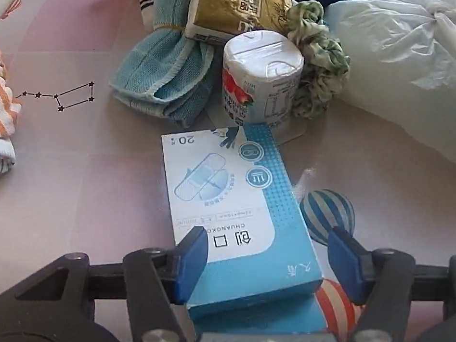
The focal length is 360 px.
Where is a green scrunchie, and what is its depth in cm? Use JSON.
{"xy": [320, 63], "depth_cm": 22.4}
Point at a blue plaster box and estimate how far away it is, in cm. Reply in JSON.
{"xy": [236, 207], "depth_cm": 17.1}
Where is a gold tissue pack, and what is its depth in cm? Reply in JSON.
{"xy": [241, 5], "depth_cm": 23.1}
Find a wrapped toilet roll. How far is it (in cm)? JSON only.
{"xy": [260, 77], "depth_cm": 20.4}
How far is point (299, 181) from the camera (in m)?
0.237
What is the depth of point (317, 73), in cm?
23.5
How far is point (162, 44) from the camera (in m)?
0.238
